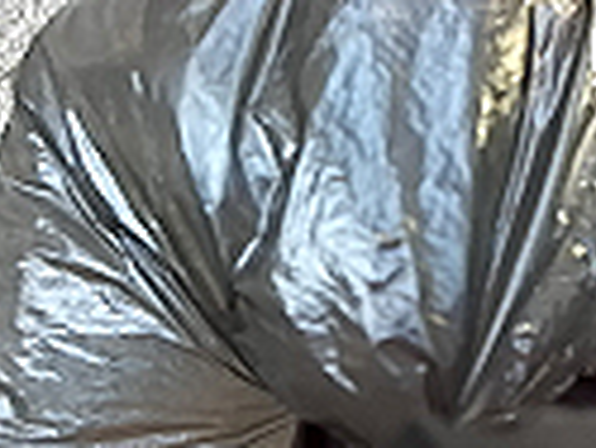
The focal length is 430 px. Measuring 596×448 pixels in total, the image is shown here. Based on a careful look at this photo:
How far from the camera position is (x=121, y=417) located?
13.4 centimetres

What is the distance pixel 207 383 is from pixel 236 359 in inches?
0.52

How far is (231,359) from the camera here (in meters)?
0.133

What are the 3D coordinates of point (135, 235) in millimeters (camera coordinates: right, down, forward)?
(-53, 4, 138)

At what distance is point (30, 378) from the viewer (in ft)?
0.437

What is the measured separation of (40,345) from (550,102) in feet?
0.585

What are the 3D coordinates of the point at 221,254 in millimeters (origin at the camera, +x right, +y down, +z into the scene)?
(-23, 9, 129)

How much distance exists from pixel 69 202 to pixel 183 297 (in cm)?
5.1

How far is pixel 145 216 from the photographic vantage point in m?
0.137

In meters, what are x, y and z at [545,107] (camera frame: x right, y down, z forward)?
(0.077, -0.036, 0.139)

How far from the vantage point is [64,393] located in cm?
13.3

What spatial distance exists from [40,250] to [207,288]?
5.8 centimetres

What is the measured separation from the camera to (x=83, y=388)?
0.437ft

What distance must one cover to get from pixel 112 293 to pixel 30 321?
0.092 feet

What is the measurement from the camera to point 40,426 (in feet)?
0.435

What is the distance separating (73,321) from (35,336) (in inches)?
0.53

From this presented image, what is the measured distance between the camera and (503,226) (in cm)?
13.4

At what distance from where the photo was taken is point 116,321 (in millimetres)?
134
